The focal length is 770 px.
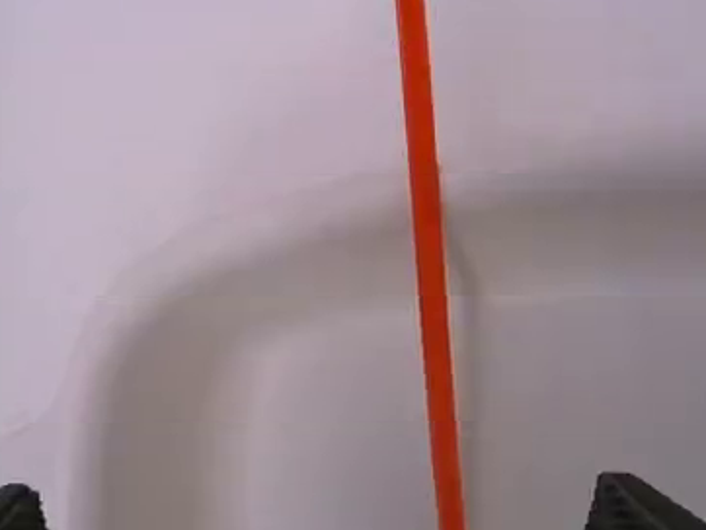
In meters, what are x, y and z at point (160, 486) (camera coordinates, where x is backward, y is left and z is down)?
(-0.182, 0.046, 0.053)

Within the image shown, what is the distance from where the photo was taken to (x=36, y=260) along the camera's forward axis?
23.1 cm

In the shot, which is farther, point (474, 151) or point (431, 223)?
point (474, 151)

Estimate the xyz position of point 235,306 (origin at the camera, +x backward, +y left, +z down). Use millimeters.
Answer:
(-182, 28, 10)

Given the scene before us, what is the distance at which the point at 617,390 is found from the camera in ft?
0.558

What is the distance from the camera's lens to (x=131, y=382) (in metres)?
0.175

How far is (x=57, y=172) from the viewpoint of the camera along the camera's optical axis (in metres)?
0.235

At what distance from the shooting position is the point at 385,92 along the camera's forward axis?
0.671 ft

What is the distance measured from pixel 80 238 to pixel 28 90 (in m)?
0.059

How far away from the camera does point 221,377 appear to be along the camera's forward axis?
195 millimetres

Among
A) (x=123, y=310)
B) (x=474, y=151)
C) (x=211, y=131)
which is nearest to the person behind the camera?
(x=123, y=310)

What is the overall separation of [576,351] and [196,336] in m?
0.088

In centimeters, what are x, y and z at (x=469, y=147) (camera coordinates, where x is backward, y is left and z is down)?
(-19.4, -2.9, -3.0)

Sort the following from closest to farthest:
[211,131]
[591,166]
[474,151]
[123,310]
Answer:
[591,166] → [123,310] → [474,151] → [211,131]

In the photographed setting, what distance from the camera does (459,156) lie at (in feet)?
0.639

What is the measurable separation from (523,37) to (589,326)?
2.96 inches

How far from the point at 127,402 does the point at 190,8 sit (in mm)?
124

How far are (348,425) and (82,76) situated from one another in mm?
141

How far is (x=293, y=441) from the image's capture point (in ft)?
0.629

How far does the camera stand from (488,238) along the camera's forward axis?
169 mm

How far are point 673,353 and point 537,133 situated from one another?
0.061 meters

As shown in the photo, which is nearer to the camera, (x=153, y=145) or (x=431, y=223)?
(x=431, y=223)

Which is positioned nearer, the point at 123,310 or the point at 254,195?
the point at 123,310
